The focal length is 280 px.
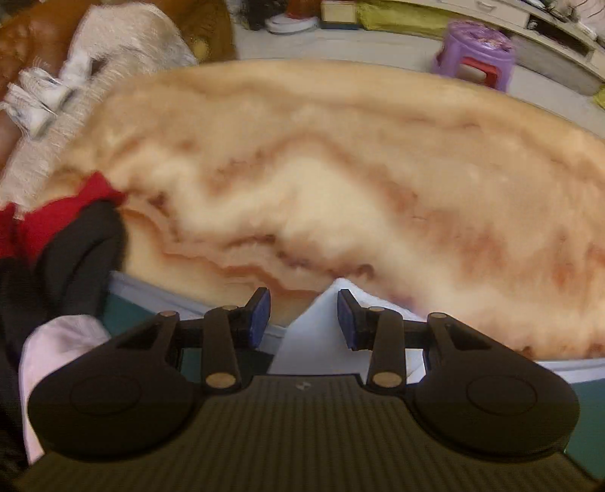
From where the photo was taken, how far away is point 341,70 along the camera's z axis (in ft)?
0.814

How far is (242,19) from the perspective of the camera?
1273mm

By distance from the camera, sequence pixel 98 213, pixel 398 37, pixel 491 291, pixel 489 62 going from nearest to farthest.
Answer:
pixel 491 291 < pixel 98 213 < pixel 489 62 < pixel 398 37

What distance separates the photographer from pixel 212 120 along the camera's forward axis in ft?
0.807

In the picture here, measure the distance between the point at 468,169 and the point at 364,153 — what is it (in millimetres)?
81

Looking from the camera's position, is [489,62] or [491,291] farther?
[489,62]

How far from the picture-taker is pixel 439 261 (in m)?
0.160

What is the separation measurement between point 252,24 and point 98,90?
43.00 inches

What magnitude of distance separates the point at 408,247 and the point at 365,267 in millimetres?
31

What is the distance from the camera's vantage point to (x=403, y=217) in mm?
176

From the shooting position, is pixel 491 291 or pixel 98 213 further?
pixel 98 213

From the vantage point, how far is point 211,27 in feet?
2.781

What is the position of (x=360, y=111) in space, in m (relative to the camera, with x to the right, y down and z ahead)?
(0.050, -0.106, 0.220)

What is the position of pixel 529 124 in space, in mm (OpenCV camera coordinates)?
(219, -109, 191)

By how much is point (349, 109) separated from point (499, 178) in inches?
5.37

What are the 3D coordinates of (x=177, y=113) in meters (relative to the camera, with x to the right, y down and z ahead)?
(-0.135, -0.133, 0.264)

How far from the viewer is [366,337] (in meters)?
0.078

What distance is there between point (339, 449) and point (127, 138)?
0.342 meters

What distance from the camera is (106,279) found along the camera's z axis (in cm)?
16.7

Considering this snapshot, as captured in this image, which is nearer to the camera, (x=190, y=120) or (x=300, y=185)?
(x=300, y=185)

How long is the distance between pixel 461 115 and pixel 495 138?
3.7cm

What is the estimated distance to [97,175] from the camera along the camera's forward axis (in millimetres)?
239

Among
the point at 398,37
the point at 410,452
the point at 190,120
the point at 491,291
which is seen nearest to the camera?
the point at 410,452
